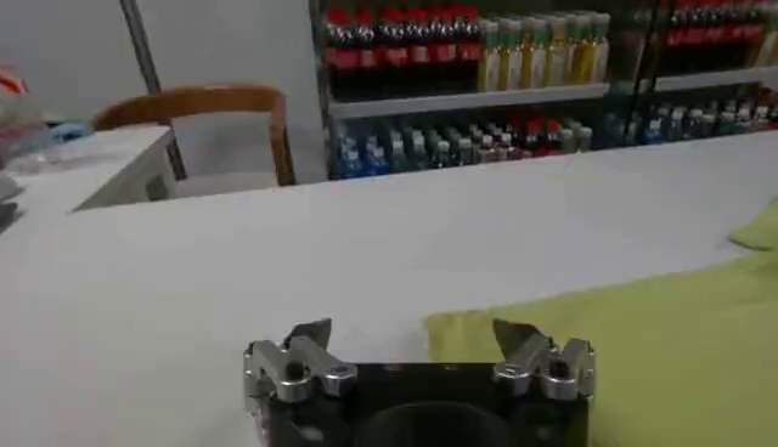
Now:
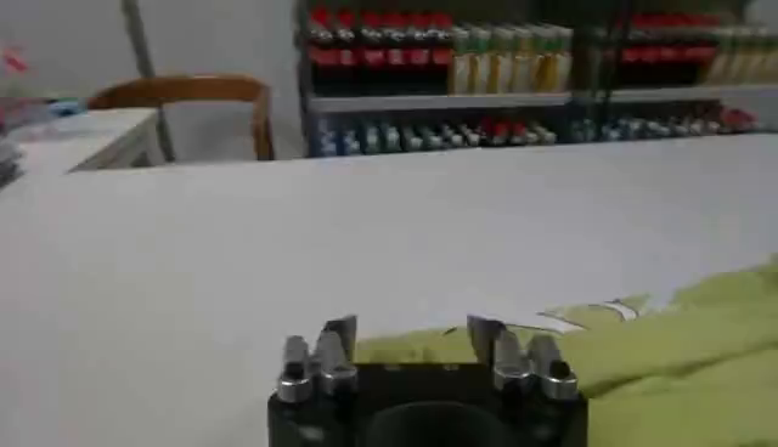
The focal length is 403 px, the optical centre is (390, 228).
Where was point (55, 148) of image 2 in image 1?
[59, 180]
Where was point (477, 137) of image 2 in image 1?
[508, 137]
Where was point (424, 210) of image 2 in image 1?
[520, 243]
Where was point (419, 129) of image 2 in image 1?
[447, 131]
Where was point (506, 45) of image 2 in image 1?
[538, 35]
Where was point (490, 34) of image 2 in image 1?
[521, 25]
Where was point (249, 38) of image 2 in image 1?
[259, 44]
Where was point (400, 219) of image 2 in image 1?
[493, 257]
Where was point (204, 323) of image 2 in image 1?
out of view
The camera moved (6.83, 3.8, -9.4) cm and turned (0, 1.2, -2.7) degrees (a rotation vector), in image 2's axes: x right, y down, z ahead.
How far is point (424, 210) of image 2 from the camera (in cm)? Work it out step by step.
Same point in image 1: (520, 243)
Lens distortion: small
With the camera's turn undone = (520, 243) rotated by (0, -1.2, 2.7) degrees = (510, 249)
Disparity in x = 510 - 424 = 86 px
Pixels from centre = 510 - 390 = 120 px
Depth = (focal length * move right - pixels from centre * move ahead) / disparity = (403 * 6.83 - 120 * (-9.4)) / 86 = (2752.49 - (-1128)) / 86 = 3880.49 / 86 = 45.1 cm
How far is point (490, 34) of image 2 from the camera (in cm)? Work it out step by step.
Same point in image 1: (521, 25)
Lens distortion: small
With the camera's turn undone = (521, 25) rotated by (0, -1.2, 2.7) degrees = (521, 33)
Disparity in x = 521 - 490 = 31 px
Pixels from centre = 521 - 390 = 131 px
Depth = (focal length * move right - pixels from centre * move ahead) / disparity = (403 * 6.83 - 131 * (-9.4)) / 31 = (2752.49 - (-1231.4)) / 31 = 3983.89 / 31 = 128.5 cm
